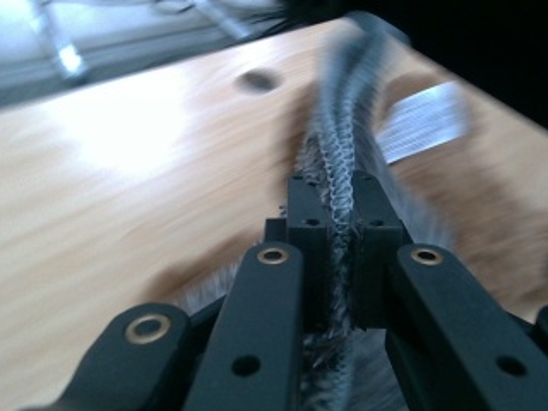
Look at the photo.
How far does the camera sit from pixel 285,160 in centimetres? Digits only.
37.5
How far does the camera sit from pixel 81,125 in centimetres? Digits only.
38.5
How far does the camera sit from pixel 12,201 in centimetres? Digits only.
32.0
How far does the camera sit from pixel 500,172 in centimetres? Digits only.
38.8
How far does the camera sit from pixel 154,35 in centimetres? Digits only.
175.4
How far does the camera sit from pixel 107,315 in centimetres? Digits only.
26.4
